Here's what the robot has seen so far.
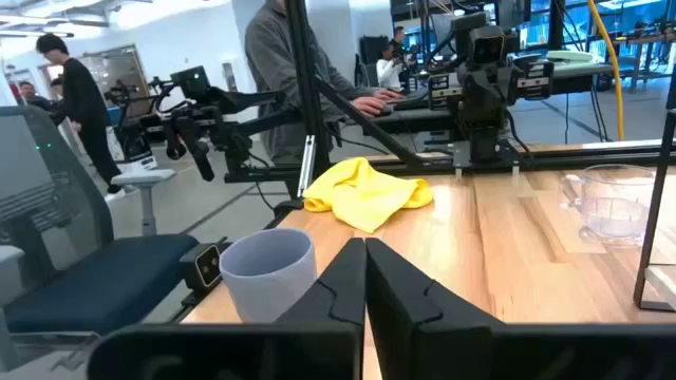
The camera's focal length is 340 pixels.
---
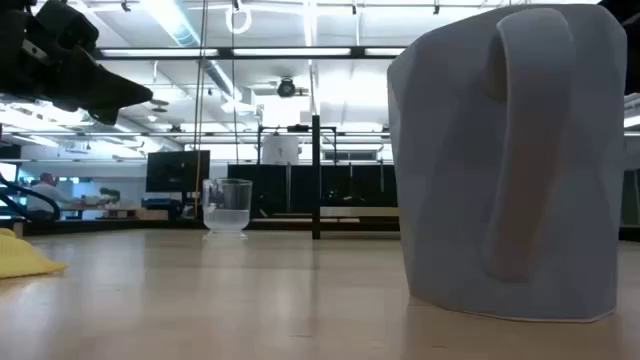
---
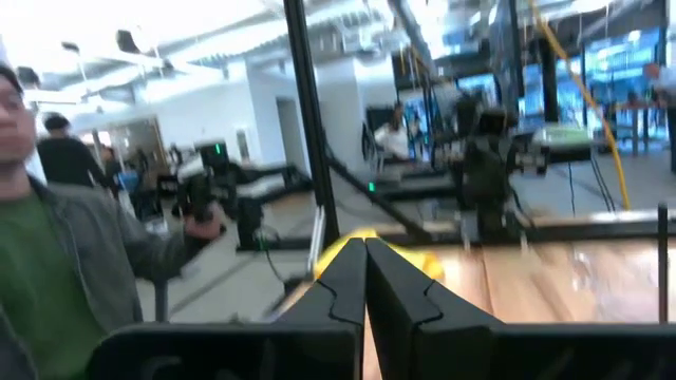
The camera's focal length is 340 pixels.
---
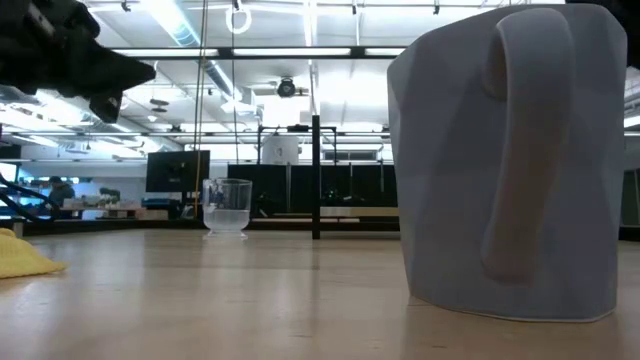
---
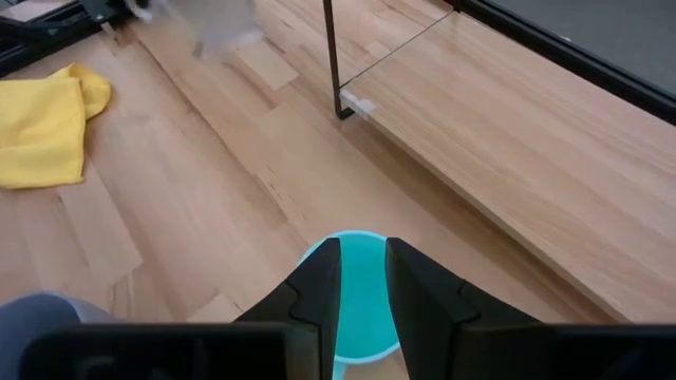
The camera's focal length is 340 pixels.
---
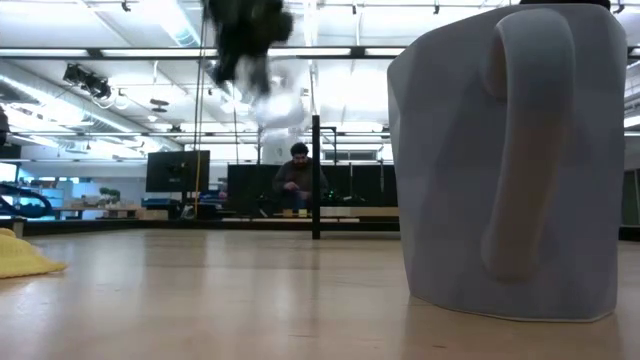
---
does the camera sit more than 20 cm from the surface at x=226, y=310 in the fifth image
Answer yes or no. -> yes
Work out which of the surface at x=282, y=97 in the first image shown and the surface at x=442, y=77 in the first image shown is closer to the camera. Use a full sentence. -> Comparing the surface at x=282, y=97 in the first image shown and the surface at x=442, y=77 in the first image shown, the smaller distance from the camera belongs to the surface at x=442, y=77 in the first image shown.
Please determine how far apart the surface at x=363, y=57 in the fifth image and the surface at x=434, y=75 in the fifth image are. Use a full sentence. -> The estimated distance from the surface at x=434, y=75 in the fifth image to the surface at x=363, y=57 in the fifth image is 12.7 cm.
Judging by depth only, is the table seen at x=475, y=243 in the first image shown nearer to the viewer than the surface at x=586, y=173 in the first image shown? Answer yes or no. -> yes
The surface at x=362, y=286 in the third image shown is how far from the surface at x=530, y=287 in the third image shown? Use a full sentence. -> The direct distance between the surface at x=530, y=287 in the third image shown and the surface at x=362, y=286 in the third image shown works out to 55.6 cm.
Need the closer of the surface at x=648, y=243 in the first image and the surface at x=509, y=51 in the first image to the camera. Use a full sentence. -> Between the surface at x=648, y=243 in the first image and the surface at x=509, y=51 in the first image, the one that comes first in depth is the surface at x=648, y=243 in the first image.
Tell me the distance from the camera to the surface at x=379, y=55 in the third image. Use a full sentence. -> The picture puts the surface at x=379, y=55 in the third image at a depth of 475.6 cm.
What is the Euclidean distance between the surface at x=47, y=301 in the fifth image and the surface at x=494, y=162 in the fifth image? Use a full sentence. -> The real-world distance between the surface at x=47, y=301 in the fifth image and the surface at x=494, y=162 in the fifth image is approximately 36.9 cm.
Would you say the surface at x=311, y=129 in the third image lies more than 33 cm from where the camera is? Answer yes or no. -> yes
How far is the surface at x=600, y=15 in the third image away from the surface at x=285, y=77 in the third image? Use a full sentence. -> The distance from the surface at x=600, y=15 in the third image to the surface at x=285, y=77 in the third image is 415.4 cm.
